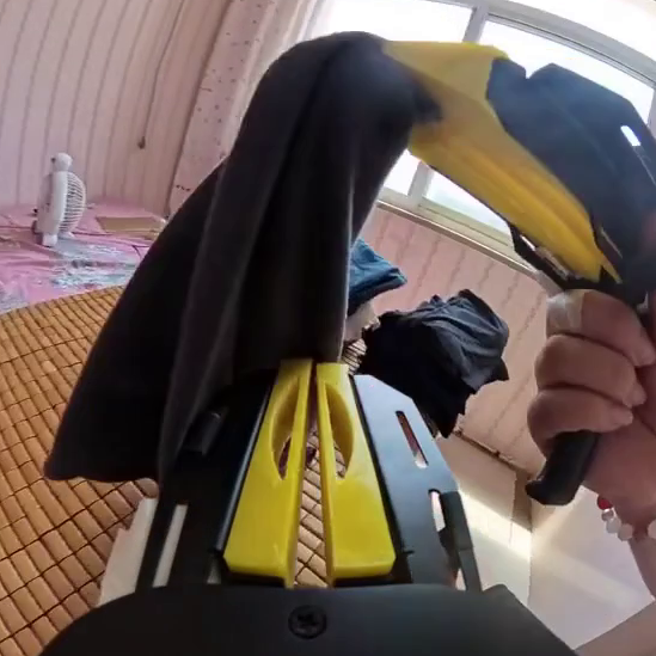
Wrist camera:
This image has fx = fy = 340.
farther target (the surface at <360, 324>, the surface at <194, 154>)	the surface at <194, 154>
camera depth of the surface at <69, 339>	65.5cm
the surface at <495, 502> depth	138.6cm
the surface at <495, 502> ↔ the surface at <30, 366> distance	184.8cm
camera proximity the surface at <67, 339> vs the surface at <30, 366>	the surface at <30, 366>
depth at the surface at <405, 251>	179.9cm
